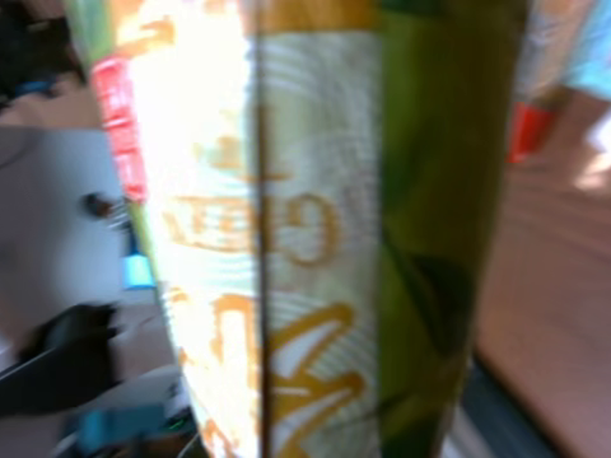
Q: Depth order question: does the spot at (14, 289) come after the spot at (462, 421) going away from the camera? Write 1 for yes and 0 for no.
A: 0
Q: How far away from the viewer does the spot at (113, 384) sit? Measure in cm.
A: 39.7
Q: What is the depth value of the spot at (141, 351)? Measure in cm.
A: 40.4
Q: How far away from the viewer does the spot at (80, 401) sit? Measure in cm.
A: 38.9
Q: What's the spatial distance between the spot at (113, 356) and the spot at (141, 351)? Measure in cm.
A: 2.6
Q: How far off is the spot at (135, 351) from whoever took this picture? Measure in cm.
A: 40.1
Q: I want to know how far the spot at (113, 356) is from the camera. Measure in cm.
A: 39.2
